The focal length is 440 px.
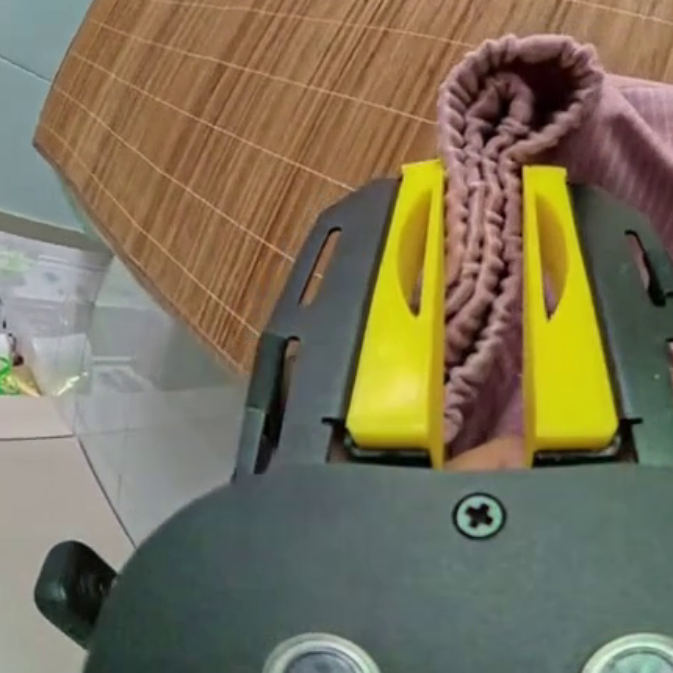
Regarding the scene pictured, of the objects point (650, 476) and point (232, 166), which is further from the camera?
point (232, 166)

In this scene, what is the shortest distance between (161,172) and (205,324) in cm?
19.8

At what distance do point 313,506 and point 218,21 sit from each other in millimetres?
588

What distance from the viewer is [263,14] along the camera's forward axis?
413 millimetres

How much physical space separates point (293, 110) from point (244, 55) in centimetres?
12.5

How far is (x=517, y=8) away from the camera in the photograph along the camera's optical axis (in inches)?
9.82

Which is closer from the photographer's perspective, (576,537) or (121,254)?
(576,537)

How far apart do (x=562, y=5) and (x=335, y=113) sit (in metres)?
0.213

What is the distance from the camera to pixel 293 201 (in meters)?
0.371

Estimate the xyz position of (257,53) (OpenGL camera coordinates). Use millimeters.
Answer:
(-105, 287, -412)

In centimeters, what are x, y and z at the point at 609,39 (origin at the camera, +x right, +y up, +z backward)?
(18.4, 20.3, -21.2)

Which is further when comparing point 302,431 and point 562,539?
point 302,431

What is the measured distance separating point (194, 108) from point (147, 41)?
0.236m

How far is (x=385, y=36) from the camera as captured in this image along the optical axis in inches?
12.54

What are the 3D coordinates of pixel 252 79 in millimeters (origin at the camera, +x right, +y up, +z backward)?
(-104, 255, -413)

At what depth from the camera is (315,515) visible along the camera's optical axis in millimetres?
59

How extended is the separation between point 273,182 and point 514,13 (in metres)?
0.256

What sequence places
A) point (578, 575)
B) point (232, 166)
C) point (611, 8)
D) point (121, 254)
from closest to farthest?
point (578, 575) → point (611, 8) → point (232, 166) → point (121, 254)

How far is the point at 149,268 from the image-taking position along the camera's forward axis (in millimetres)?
494

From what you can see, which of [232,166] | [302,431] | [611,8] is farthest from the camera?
[232,166]

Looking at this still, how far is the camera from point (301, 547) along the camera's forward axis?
0.057m

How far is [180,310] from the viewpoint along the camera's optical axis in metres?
0.456

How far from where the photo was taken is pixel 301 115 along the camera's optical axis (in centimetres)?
37.0
